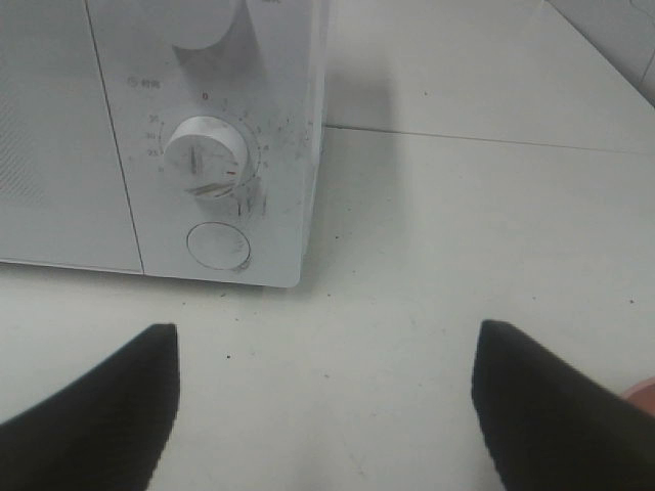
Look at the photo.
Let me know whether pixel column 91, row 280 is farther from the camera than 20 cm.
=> yes
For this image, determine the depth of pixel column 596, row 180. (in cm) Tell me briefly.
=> The camera is 47.3 cm from pixel column 596, row 180.
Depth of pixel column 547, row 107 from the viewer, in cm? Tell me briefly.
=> Roughly 59.8 cm.
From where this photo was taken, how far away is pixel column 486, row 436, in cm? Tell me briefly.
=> Estimated at 11.5 cm.
